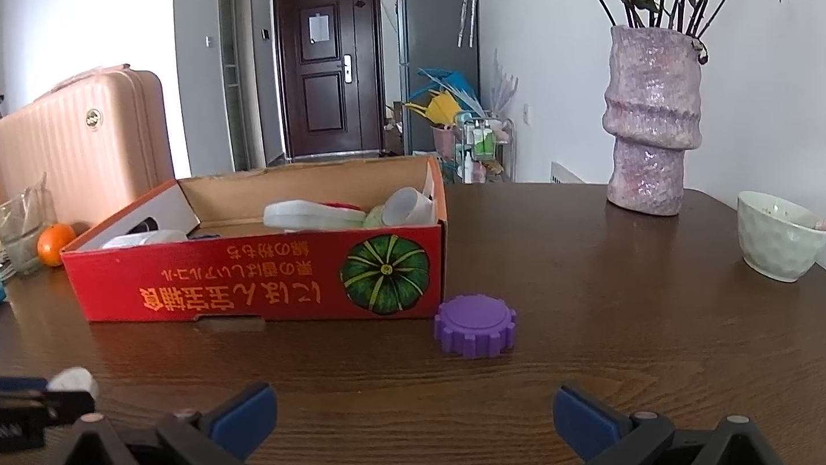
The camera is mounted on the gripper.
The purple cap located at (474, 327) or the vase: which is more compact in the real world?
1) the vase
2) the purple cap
2
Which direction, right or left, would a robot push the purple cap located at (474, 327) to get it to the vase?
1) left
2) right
2
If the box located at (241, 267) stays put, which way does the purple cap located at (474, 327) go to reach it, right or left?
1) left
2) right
1
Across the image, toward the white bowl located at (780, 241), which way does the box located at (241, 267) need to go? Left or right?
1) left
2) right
2
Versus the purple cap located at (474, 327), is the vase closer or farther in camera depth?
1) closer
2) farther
2
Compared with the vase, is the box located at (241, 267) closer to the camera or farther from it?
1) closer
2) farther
1
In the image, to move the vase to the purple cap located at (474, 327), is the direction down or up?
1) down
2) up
1
